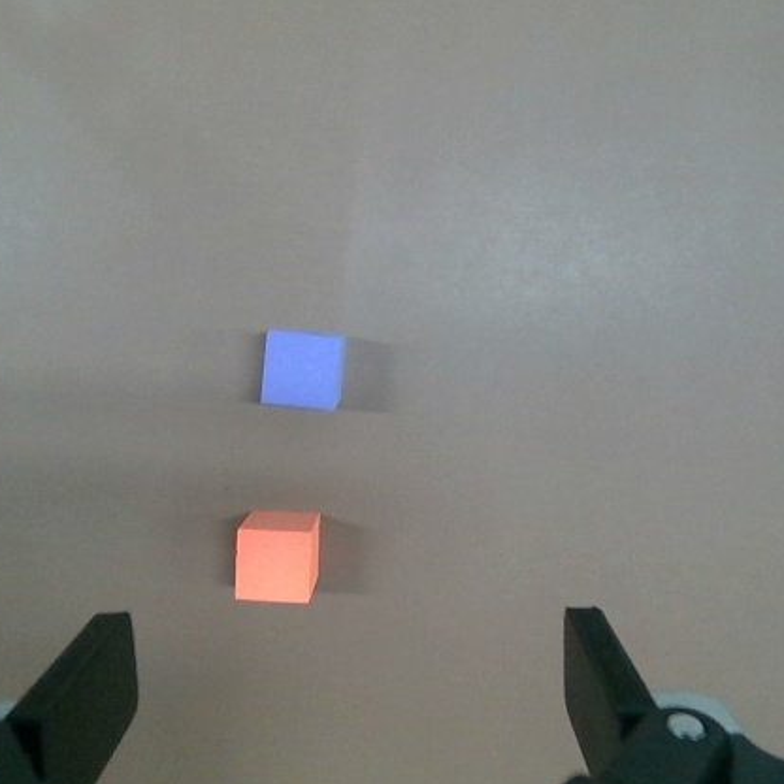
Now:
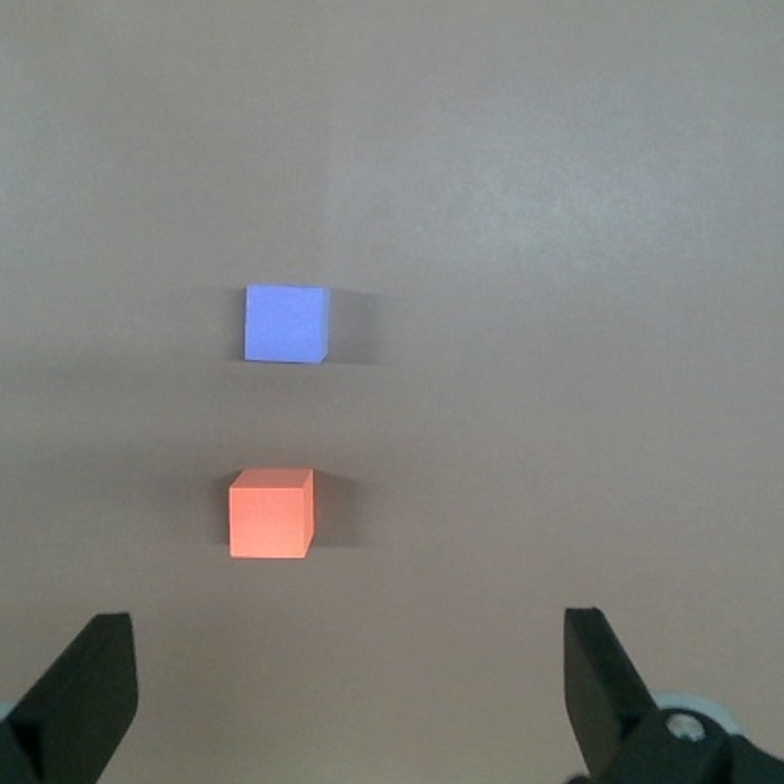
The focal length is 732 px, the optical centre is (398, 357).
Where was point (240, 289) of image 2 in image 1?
[260, 333]
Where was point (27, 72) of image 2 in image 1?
[65, 115]
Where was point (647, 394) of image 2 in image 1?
[653, 454]
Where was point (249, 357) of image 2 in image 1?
[265, 400]
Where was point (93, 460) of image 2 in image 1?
[103, 495]
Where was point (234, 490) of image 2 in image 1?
[242, 532]
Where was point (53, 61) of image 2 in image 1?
[91, 106]
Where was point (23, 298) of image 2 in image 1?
[45, 332]
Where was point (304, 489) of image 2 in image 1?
[311, 533]
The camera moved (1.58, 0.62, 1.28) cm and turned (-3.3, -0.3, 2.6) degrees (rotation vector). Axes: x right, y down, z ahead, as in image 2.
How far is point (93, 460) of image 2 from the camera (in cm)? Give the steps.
Same point in image 1: (103, 495)
Lens distortion: small
Corrected for the turn = (103, 495) rotated by (3.3, 0.3, -2.6) degrees = (116, 464)
Parallax in x = 116 - 93 = 23 px
Pixels from centre = 116 - 398 = -282 px
Depth = (focal length * move right - pixels from centre * move ahead) / parallax = (732 * 1.58 - (-282) * 1.28) / 23 = (1156.56 - (-360.96)) / 23 = 1517.52 / 23 = 66.0 cm
